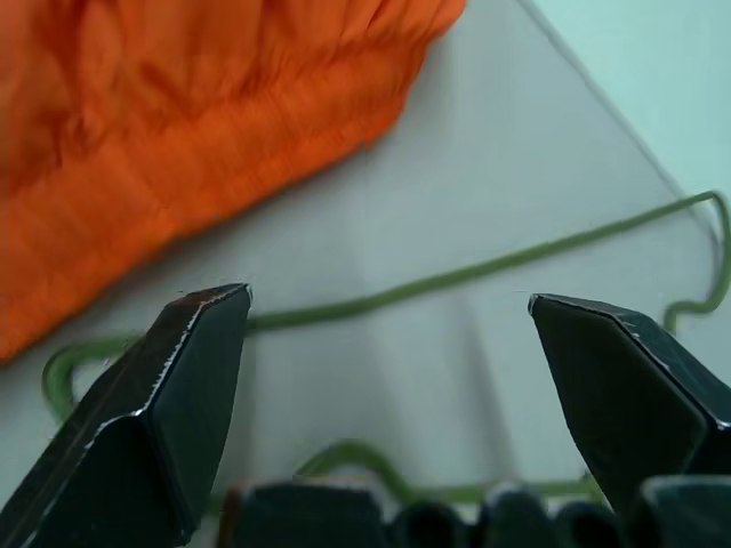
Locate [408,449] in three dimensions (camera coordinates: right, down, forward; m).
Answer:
(0.014, 0.051, 0.129)

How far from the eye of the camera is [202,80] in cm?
10.9

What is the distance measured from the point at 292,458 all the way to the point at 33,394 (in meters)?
0.06

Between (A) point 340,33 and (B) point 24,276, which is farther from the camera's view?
(A) point 340,33

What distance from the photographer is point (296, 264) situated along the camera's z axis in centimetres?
13.2

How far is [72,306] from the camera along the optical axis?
0.313 ft

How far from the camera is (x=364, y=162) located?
154 mm

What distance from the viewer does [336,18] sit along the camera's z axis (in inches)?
4.97

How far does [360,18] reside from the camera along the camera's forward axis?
13.0 centimetres

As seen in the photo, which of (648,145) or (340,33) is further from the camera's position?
(648,145)

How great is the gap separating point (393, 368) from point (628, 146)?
7.63 inches

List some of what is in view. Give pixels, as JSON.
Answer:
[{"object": "wire hanger", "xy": [480, 275]}]

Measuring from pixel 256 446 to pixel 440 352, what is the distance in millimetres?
64

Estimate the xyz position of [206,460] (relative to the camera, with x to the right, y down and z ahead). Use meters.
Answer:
(-0.024, 0.030, 0.071)

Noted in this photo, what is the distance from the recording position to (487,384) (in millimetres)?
148

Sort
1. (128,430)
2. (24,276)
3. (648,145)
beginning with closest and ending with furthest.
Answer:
(128,430) < (24,276) < (648,145)

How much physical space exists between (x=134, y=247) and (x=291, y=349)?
48 mm

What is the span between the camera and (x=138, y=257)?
0.10 meters
